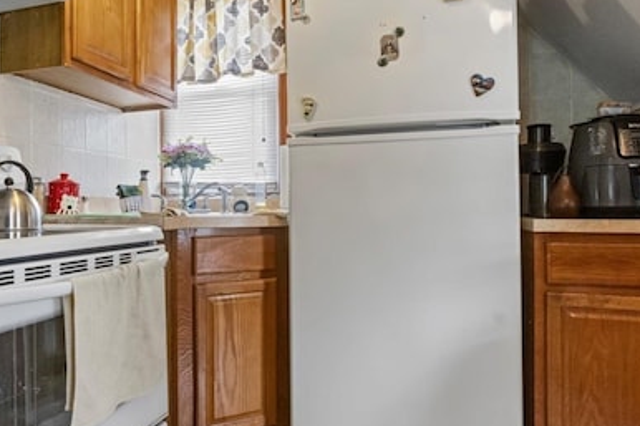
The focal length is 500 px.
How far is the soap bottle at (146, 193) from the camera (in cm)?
233.8
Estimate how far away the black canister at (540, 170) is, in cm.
175.2
